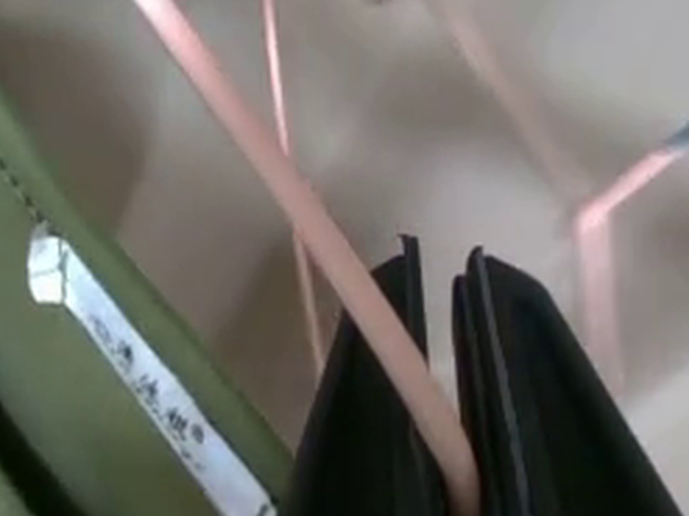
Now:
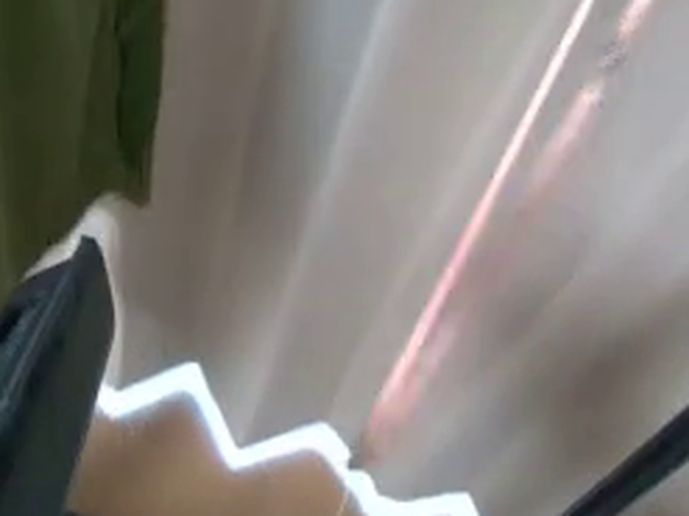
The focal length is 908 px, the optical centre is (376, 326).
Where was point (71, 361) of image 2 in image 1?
on the gripper
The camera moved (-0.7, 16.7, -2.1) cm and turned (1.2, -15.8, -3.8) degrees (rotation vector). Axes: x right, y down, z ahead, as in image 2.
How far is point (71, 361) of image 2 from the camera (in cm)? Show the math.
Same point in image 1: it moves with the camera, so can't triangulate
Depth ≈ 15.2 cm
